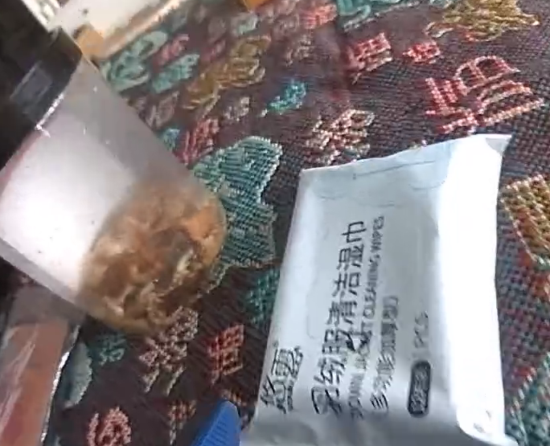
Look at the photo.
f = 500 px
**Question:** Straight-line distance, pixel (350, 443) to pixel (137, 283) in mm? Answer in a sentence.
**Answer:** The distance is about 118 millimetres.

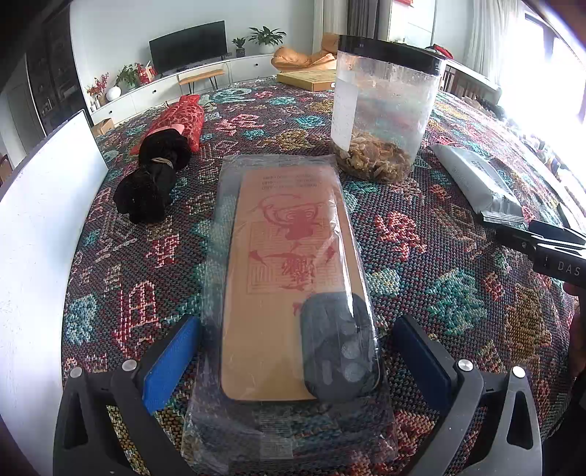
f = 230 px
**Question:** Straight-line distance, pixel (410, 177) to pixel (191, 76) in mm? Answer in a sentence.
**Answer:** The distance is about 2607 millimetres.

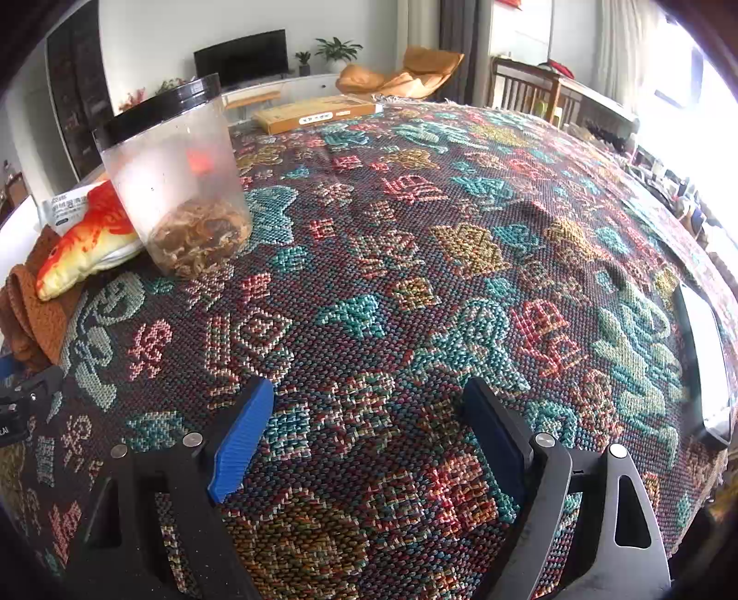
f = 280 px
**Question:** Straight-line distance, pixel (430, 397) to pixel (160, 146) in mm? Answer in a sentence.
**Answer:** The distance is about 179 millimetres.

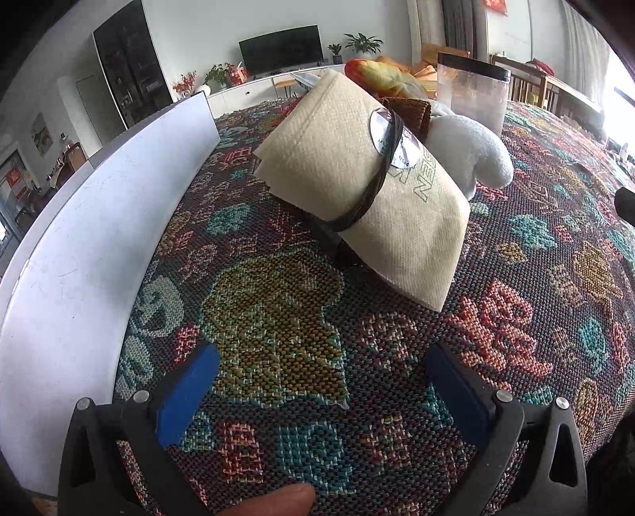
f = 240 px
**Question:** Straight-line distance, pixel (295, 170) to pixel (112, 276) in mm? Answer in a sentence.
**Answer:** The distance is about 164 millimetres.

